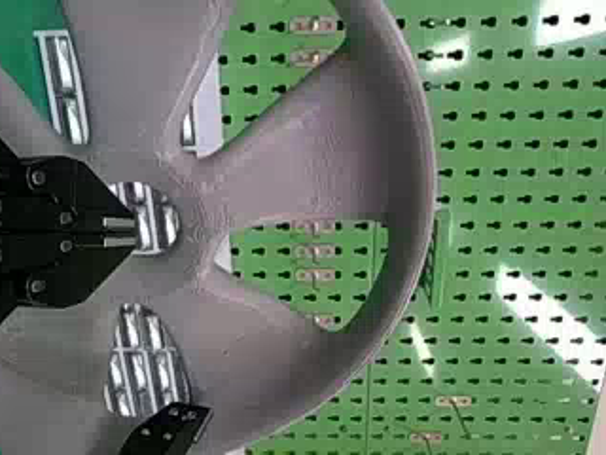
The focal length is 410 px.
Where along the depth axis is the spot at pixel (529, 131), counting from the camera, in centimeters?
72.3 cm
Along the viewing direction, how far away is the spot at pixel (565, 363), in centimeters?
85.6 cm
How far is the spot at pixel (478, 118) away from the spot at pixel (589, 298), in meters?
0.434 m
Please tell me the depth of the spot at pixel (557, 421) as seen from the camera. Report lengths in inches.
35.4 in
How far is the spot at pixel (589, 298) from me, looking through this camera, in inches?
32.3 in
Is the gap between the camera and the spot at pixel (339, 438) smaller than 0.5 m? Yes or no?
No
